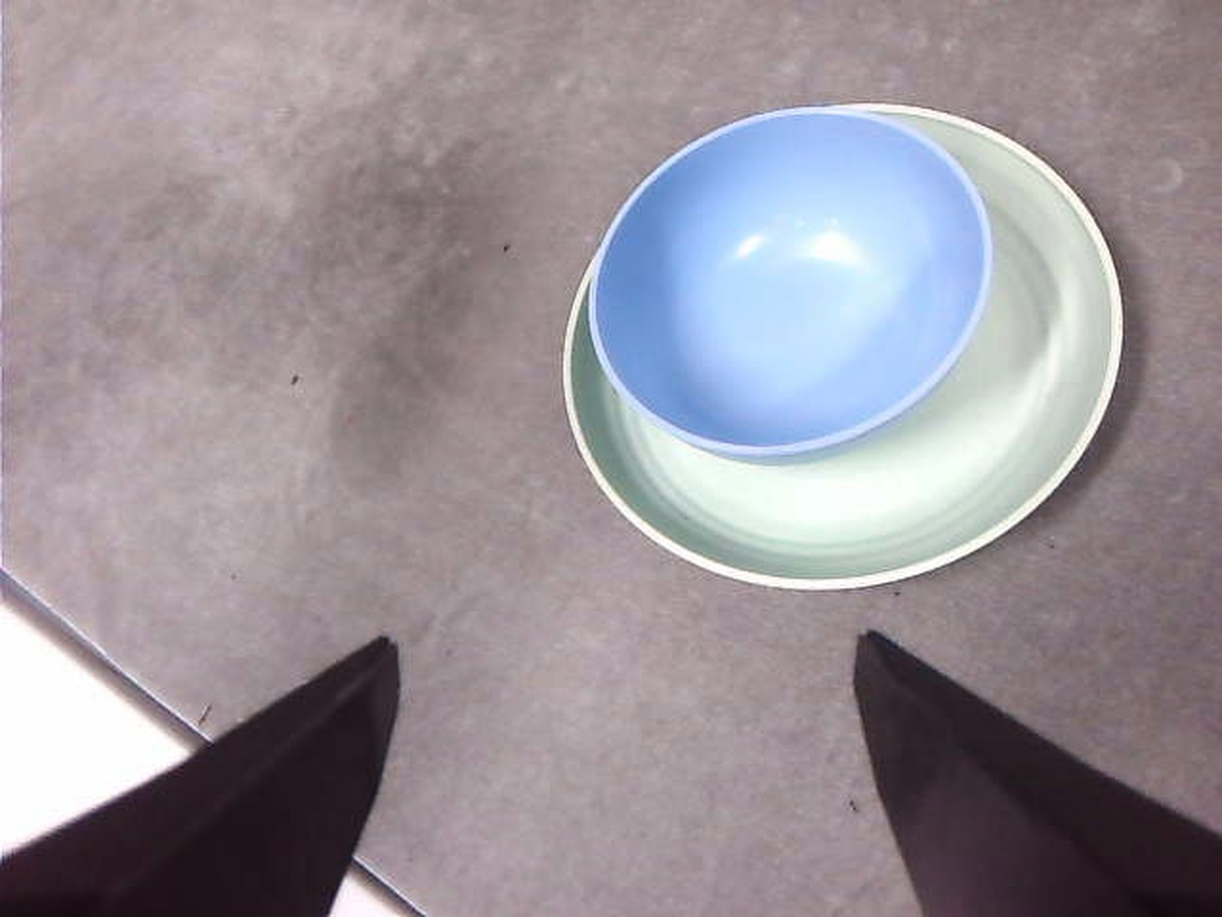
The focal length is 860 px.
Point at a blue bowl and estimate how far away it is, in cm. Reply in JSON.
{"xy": [791, 279], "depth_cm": 35.5}
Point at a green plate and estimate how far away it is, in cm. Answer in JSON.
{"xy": [1012, 478], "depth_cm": 29.0}
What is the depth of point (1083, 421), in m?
0.282
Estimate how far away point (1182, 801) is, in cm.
25.4
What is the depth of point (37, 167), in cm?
55.0
